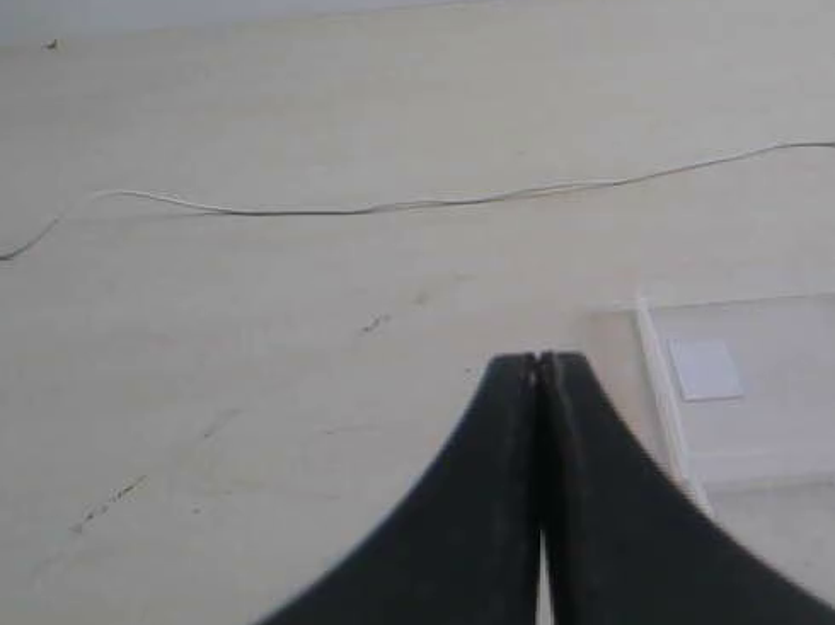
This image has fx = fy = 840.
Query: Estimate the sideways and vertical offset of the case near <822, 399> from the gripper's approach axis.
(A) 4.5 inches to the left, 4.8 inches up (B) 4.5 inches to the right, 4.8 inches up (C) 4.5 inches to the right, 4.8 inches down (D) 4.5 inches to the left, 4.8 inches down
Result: (C)
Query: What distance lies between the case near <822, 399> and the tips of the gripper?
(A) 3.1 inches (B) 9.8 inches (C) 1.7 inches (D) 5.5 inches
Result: (B)
